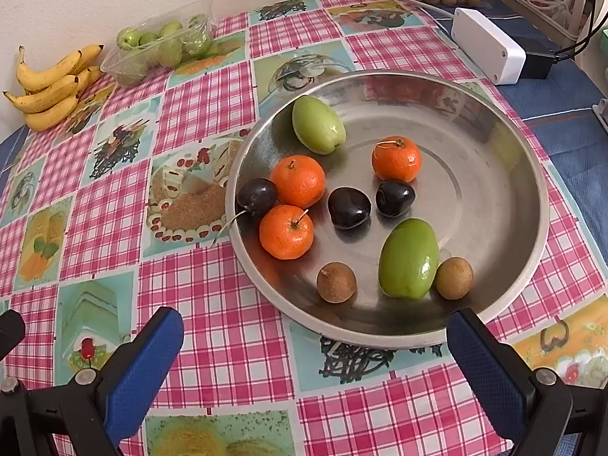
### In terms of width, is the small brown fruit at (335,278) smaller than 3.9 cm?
yes

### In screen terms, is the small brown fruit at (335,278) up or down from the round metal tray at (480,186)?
down

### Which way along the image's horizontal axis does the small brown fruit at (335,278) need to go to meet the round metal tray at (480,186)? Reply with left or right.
right

